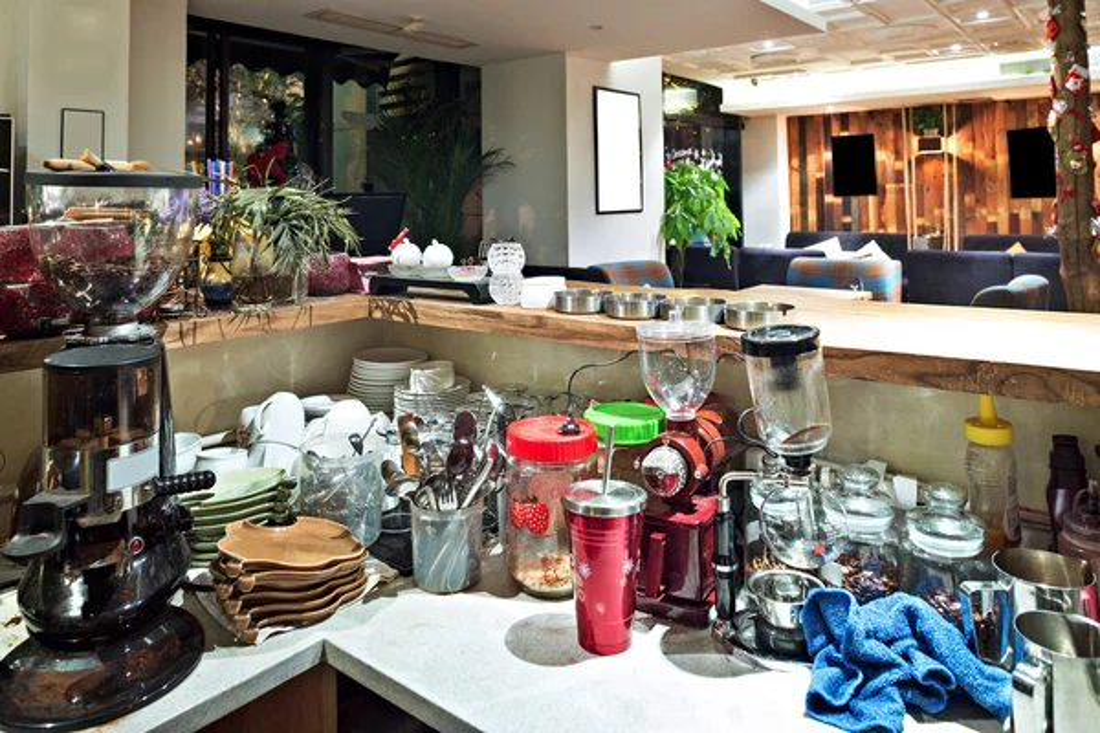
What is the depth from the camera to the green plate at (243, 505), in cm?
125.4
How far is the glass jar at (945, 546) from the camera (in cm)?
100.3
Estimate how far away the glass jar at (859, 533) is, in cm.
105.8
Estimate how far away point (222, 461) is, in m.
1.42
